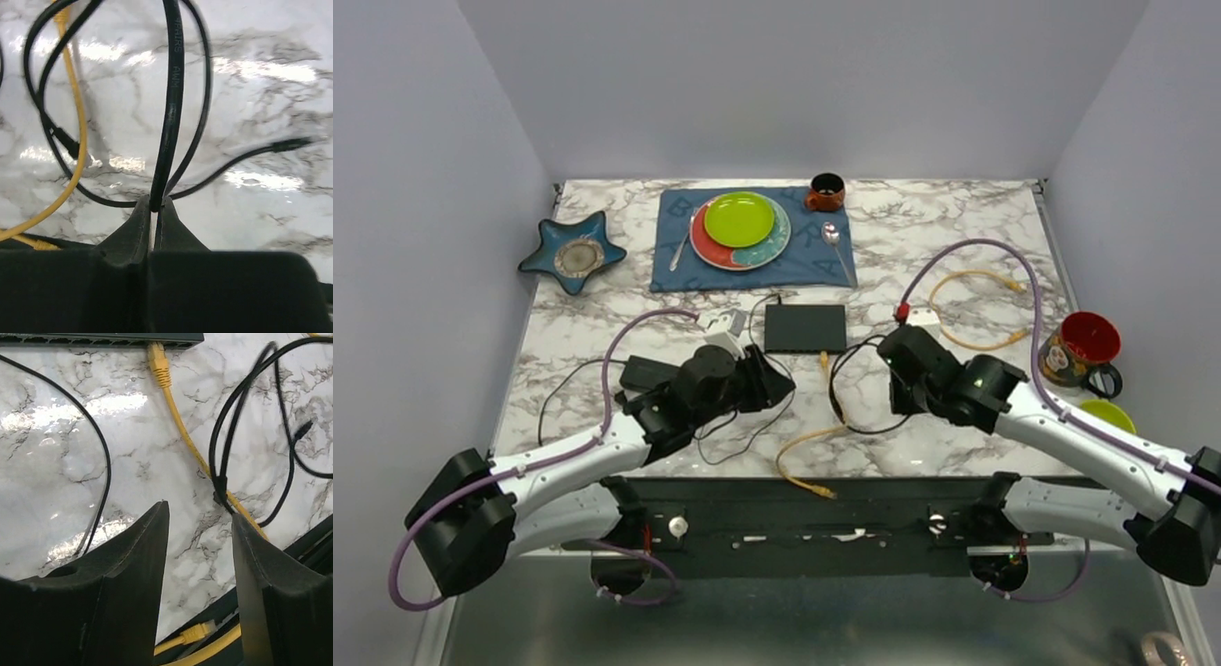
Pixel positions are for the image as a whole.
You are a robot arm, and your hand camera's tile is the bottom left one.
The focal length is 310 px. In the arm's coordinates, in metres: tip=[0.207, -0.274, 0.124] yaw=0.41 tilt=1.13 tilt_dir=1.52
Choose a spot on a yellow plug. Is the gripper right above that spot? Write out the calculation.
Yellow plug: at (157, 358)
Going straight down, the gripper lands at: (103, 516)
Gap right in the picture ≈ 0.031 m
Gap up in the picture ≈ 0.123 m
Picture right, in the arm's axes = (cos(yaw), sin(yaw)) = (cos(0.41), sin(0.41)) = (0.917, 0.399)
Picture up, in the arm's axes = (-sin(yaw), cos(yaw)) = (-0.399, 0.917)
Move = gap right · picture right + gap up · picture up = 0.031 · (0.917, 0.399) + 0.123 · (-0.399, 0.917) = (-0.021, 0.125) m
Target = tip + move = (0.207, -0.274) + (-0.021, 0.125) = (0.186, -0.149) m
Length of the move = √((-0.021)² + 0.125²) = 0.127 m
Lined up (within 0.02 m)? 0.127 ≥ 0.02, so no
